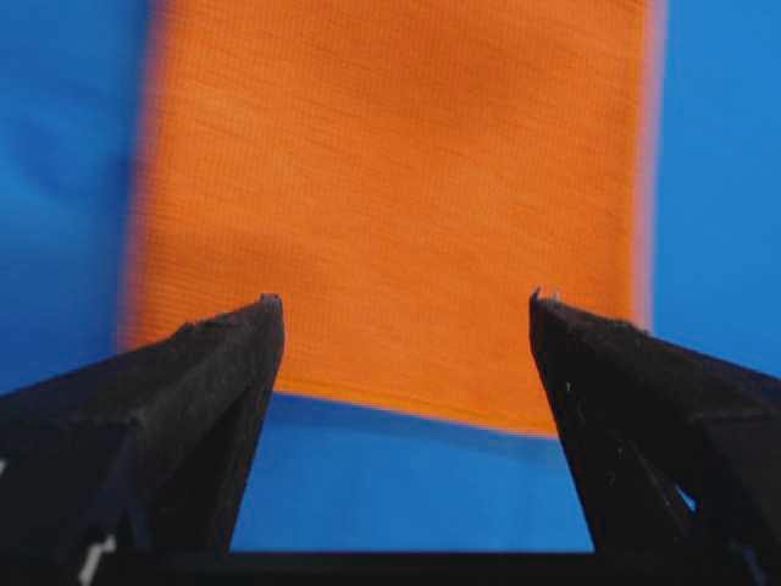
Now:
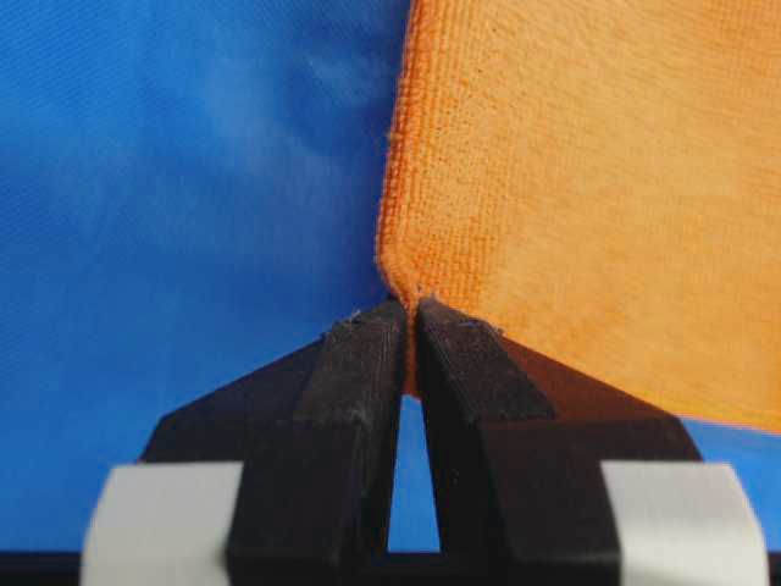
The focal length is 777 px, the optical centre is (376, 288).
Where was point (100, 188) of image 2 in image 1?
out of view
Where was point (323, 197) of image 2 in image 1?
[63, 240]
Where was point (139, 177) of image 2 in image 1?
out of view
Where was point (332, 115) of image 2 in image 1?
[70, 164]
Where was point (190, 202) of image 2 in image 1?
out of view
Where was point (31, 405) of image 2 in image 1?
out of view
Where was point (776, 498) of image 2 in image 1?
[524, 513]
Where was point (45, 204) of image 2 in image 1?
out of view
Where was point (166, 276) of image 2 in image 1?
out of view
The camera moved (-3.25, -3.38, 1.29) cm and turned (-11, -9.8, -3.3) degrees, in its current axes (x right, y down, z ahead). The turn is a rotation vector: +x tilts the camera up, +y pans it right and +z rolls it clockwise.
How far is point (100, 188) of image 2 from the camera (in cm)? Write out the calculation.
Match in image 1: out of view, so can't triangulate
Depth by eye ≈ 19.3 cm
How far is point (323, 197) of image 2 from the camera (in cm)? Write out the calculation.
Match in image 1: (63, 240)
Lens distortion: small
Without the rotation = (63, 240) rotated by (11, 9.8, 3.3) degrees = (209, 79)
Shift in y = 79 - 197 = -118 px
Pixels from centre = 79 - 288 = -209 px
Depth = (focal length * move down - pixels from centre * move ahead) / shift = (777 * (-3.38) - (-209) * 1.29) / (-118) = (-2626.26 - (-269.61)) / (-118) = -2356.65 / (-118) = 20.0 cm
